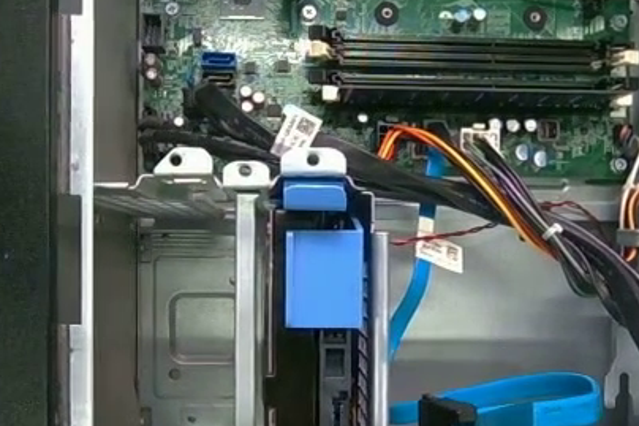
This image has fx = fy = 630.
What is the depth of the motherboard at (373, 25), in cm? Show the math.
True span ≈ 24.3 cm
Opposite edges: (143, 25), (630, 25)
Apparent span = 630 - 143 = 487 px
Distance = focal length × true span / apparent span = 630 × 24.3 / 487 = 31.4 cm
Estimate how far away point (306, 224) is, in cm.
17.0
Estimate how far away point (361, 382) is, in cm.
18.0
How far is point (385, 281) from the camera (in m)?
0.181
